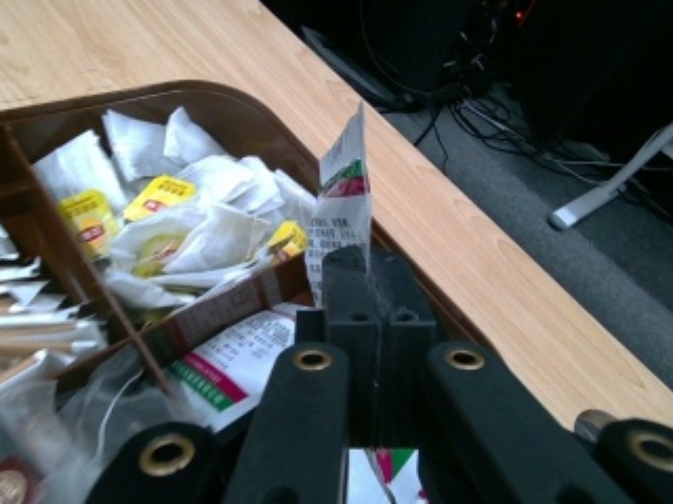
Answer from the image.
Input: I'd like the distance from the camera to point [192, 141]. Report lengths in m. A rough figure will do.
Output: Approximately 0.26 m.
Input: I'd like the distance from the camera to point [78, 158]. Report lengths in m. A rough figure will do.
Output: Approximately 0.22 m.
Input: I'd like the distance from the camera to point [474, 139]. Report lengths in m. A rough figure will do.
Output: Approximately 1.70 m.
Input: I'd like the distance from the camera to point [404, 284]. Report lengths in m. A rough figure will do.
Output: Approximately 0.09 m.
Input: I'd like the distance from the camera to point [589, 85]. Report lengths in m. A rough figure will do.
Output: Approximately 1.42 m.
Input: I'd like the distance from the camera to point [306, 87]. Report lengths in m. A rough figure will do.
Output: Approximately 0.41 m.
